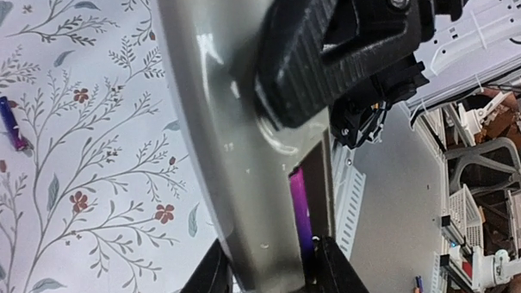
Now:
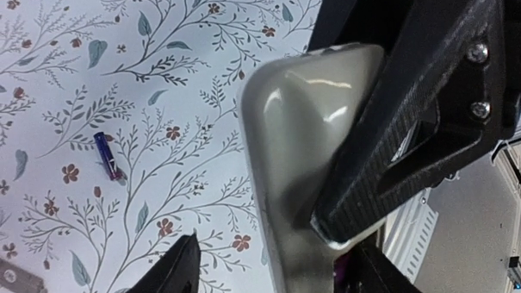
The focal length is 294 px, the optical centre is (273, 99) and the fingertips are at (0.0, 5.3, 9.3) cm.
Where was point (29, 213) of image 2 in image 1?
out of view
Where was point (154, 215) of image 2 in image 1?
[66, 189]
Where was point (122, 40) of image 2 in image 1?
[29, 0]
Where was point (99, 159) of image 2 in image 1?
[3, 128]
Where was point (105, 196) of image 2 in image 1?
[11, 170]
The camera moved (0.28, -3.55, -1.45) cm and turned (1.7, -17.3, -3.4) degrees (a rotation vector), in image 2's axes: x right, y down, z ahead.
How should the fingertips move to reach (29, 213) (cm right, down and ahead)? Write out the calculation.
In image 1: out of view, so can't triangulate
Depth by eye ≈ 17.6 cm
Right of the camera ≈ -20.5 cm
Down from the camera ≈ 9.6 cm
From the fingertips = (right, down, depth) - fingertips = (-20.5, 9.6, 17.6) - (0.0, 5.3, 9.3) = (-20.5, 4.3, 8.3) cm
Between the fingers? no
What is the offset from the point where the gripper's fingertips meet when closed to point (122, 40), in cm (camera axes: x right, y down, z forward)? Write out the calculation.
In image 1: (29, 0)
Lens distortion: too large to triangulate
Depth by eye ≈ 27.4 cm
Right of the camera ≈ -15.6 cm
Down from the camera ≈ -6.2 cm
From the fingertips = (right, down, depth) - fingertips = (-15.6, -6.2, 27.4) - (0.0, 5.3, 9.3) = (-15.6, -11.5, 18.1) cm
Between the fingers? no
